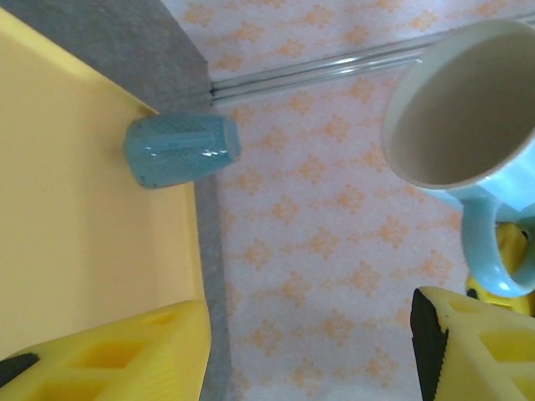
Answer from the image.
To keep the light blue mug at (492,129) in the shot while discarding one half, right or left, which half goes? left
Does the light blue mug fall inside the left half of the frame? no
